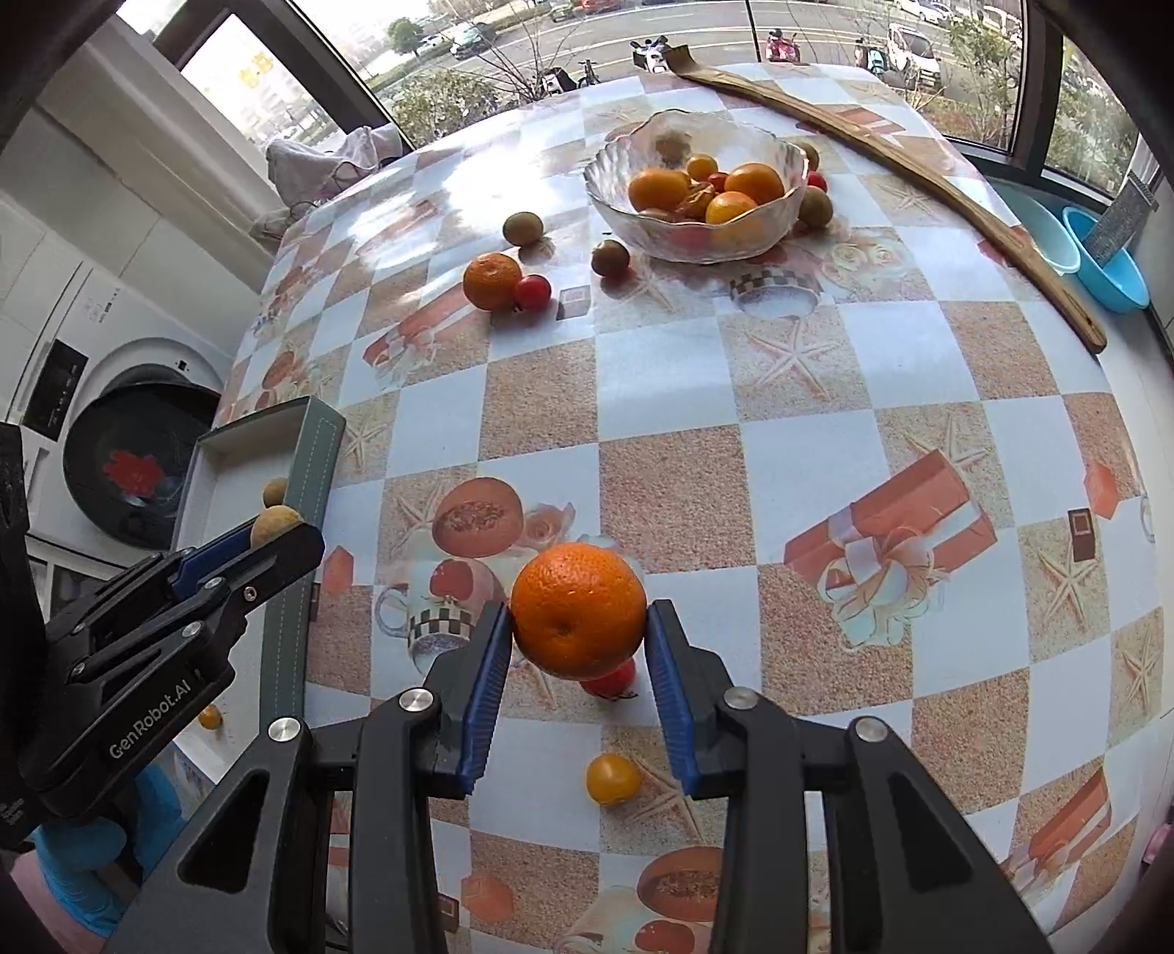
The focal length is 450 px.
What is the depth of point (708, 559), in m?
0.179
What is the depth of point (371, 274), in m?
0.342
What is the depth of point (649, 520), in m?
0.194
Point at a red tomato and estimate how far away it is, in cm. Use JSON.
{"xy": [532, 293], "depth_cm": 23.9}
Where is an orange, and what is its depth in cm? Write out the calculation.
Position in the image: (577, 601)
Edges: (569, 679), (585, 543)
Apparent span = √((585 − 569)² + (679 − 543)²) = 137 px
Real span ≈ 3.7 cm
Distance = focal length × real span ÷ apparent span = 450 × 3.7 ÷ 137 = 12.2 cm
